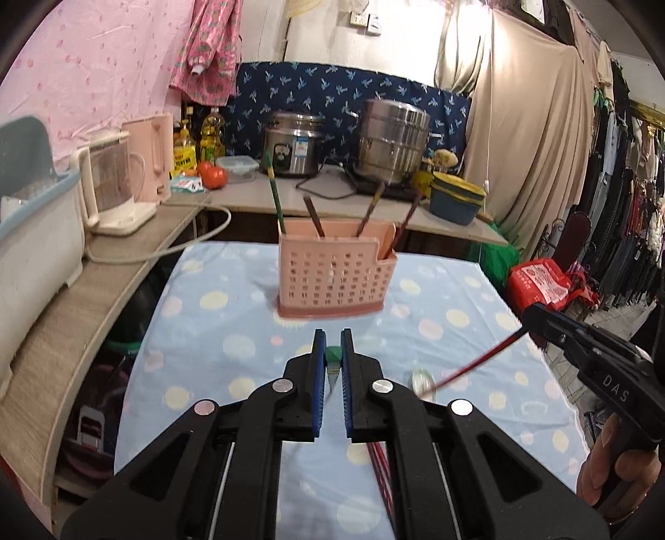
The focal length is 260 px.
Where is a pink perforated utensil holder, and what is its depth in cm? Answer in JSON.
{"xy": [336, 274], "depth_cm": 37.3}
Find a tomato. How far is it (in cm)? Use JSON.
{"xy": [213, 179], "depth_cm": 73.3}
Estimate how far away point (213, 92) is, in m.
0.85
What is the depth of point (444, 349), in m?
0.38
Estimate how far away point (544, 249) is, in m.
1.06
